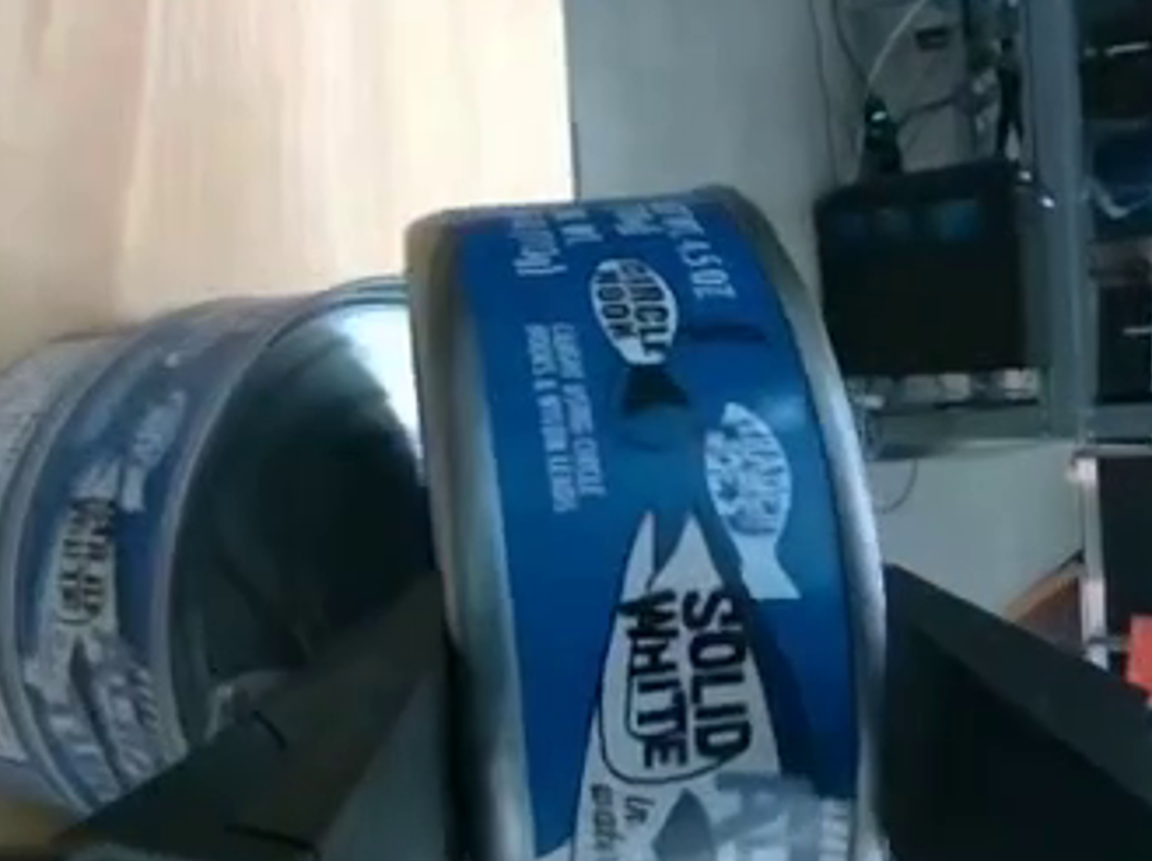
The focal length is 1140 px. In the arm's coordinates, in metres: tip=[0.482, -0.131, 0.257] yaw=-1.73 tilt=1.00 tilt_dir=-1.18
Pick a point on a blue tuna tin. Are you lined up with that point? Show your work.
Blue tuna tin: pixel (639, 558)
Where the gripper would land if lowered vertically: (34, 577)
Gap right in the image ≈ -0.022 m (measured parallel to the ground, though from here the point appears right of the landing spot)
Gap up in the image ≈ 0.006 m
Image right, in the arm's axes = (cos(yaw), sin(yaw)) = (cos(-1.73), sin(-1.73)) = (-0.159, -0.987)
Image up, in the arm's axes = (-sin(yaw), cos(yaw)) = (0.987, -0.159)
Move = gap right × image right + gap up × image up = -0.022 × (-0.159, -0.987) + 0.006 × (0.987, -0.159) = (0.009, 0.021) m
Target = tip + move = (0.482, -0.131) + (0.009, 0.021) = (0.491, -0.110) m
Distance to move = √(0.009² + 0.021²) = 0.023 m
Lined up (within 0.02 m)? 0.023 ≥ 0.02, so no
